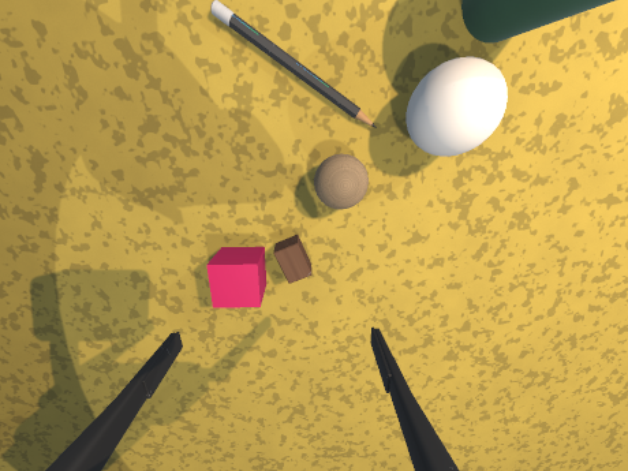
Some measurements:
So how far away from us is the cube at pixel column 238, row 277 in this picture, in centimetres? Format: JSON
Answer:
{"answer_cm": 18.6}
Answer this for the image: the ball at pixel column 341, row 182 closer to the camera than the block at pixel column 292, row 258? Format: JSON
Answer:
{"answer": true}
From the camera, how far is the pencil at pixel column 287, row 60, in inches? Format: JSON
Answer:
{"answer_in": 6.7}
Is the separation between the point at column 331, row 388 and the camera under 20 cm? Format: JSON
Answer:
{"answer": false}
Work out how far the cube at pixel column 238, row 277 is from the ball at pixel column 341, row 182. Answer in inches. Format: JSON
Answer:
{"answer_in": 4.1}
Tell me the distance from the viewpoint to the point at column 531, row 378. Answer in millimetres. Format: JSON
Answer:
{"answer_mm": 282}
